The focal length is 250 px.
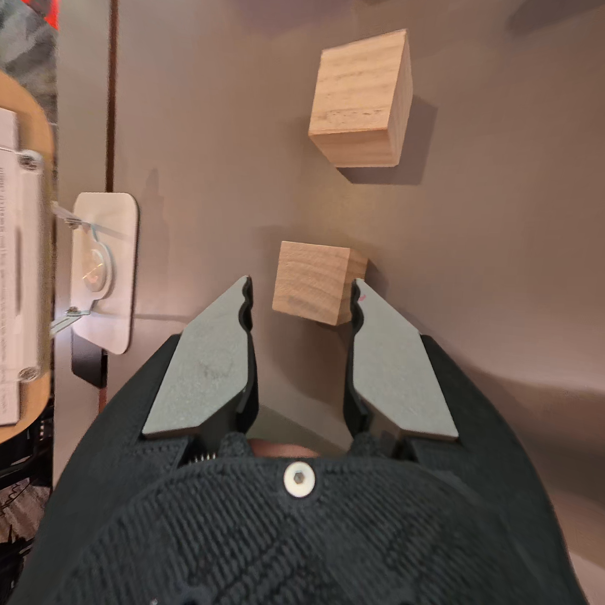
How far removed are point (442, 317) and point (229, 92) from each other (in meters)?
0.29

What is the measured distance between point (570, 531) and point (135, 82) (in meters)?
0.59

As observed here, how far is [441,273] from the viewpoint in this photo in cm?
18.0

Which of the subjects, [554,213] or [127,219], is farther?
[127,219]

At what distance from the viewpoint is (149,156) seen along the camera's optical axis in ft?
1.05

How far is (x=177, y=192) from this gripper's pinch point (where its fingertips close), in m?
0.24

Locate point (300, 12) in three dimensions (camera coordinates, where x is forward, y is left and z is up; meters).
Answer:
(0.217, 0.001, 0.248)

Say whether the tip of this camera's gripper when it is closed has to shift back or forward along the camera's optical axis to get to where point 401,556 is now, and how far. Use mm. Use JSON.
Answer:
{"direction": "back", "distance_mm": 112}

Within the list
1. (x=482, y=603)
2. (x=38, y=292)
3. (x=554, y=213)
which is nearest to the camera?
(x=482, y=603)

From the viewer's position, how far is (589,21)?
0.14 meters

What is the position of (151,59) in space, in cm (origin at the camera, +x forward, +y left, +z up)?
(30.9, 18.4, 29.6)

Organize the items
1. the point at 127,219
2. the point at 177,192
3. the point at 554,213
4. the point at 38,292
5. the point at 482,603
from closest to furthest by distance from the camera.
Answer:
the point at 482,603 → the point at 554,213 → the point at 38,292 → the point at 177,192 → the point at 127,219

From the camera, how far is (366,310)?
0.342 feet

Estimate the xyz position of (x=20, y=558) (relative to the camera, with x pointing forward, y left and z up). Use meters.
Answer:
(1.736, 1.926, -1.749)

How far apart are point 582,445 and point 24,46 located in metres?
4.04

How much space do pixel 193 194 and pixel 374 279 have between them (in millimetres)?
227

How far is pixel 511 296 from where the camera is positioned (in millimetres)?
162

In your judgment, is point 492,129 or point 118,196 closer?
point 492,129

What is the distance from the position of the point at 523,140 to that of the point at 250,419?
0.713ft

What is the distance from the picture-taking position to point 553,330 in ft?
0.51

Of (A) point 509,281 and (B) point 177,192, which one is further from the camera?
(B) point 177,192

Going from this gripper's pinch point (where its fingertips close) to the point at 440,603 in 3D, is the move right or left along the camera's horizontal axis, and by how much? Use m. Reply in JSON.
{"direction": "right", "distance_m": 0.020}

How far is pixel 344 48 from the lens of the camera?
0.15m

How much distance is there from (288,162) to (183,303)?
0.20 m

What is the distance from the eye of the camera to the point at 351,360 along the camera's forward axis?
0.271 feet

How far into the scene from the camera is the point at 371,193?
0.20m

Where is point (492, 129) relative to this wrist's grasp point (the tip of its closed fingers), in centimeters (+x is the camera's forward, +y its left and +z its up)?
(1.0, -12.2, 9.6)
